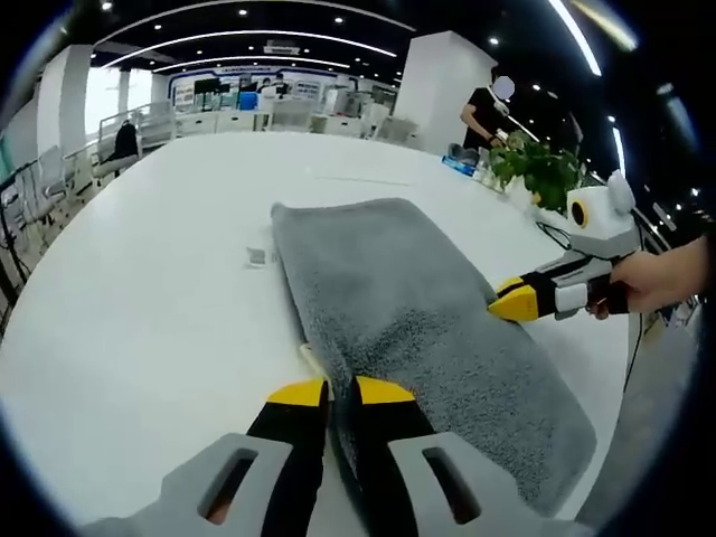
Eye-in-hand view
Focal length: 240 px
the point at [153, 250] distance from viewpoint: 17.6 centimetres
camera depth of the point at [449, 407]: 10.7 centimetres
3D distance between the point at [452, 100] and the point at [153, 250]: 370.6 centimetres
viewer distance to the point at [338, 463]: 8.9 centimetres
